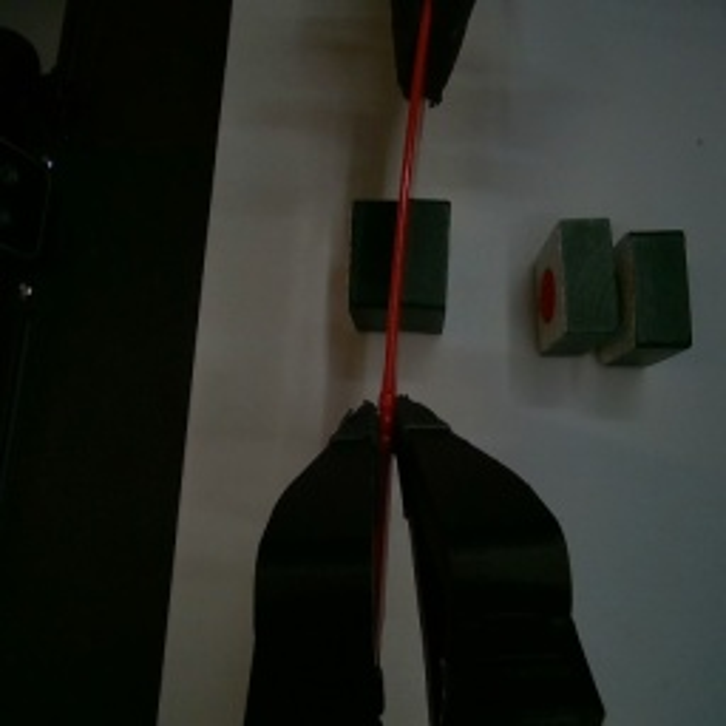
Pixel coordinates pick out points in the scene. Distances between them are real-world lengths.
distance from the point at (x=500, y=214) to the point at (x=673, y=214) is roughly 3in
distance from the point at (x=333, y=429) to the point at (x=358, y=253) is roughly 3in
distance from the point at (x=602, y=350) to the point at (x=197, y=528) is roughly 8in
